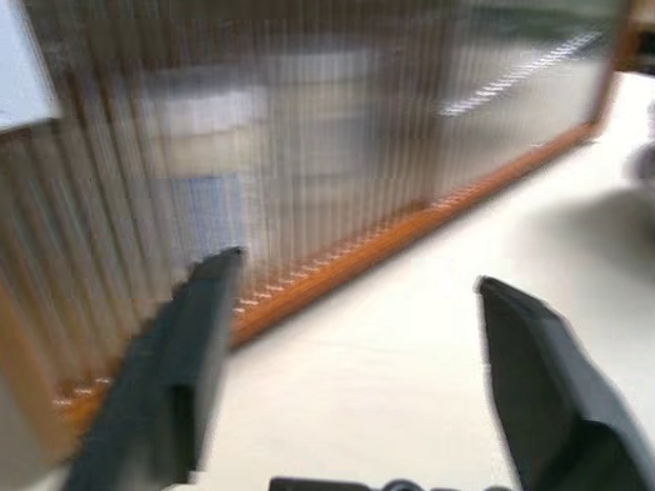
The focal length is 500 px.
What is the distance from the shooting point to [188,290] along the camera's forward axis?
87mm

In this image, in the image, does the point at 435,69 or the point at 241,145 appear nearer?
the point at 241,145

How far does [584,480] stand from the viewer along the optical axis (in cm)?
7.6

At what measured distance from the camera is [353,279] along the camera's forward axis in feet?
0.941

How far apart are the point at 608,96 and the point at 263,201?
1.157 ft

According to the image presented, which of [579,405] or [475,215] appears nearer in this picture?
[579,405]

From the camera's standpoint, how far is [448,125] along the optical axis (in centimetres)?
27.8

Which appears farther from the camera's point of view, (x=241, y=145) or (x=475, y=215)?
(x=475, y=215)

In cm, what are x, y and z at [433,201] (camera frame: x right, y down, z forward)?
(6.4, -2.7, 29.9)

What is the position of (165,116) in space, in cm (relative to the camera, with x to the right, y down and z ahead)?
(-5.4, -4.3, 16.5)

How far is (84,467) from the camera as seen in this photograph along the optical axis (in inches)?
2.57

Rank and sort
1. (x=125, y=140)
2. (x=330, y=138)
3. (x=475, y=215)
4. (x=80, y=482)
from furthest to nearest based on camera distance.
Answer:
(x=475, y=215)
(x=330, y=138)
(x=125, y=140)
(x=80, y=482)

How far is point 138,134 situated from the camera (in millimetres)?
159

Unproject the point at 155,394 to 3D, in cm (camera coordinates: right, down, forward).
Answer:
(-2.4, 2.1, 6.9)

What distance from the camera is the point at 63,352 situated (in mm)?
175

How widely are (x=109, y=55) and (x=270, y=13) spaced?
0.201 feet

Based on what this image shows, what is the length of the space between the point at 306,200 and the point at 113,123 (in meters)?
0.097

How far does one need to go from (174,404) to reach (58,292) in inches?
4.58

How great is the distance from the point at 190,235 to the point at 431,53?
0.485 ft

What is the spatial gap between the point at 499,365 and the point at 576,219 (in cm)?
27.6

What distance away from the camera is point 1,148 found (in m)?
0.134

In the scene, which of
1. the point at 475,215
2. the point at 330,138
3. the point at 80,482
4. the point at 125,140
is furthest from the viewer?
the point at 475,215

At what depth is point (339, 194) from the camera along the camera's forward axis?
242 mm
